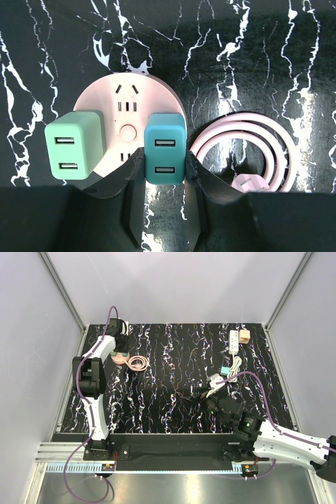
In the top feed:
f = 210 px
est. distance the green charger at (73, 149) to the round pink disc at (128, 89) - 59 millimeters
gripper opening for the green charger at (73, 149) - 38 millimeters
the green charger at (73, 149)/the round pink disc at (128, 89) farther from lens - The round pink disc
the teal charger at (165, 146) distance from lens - 123 millimeters
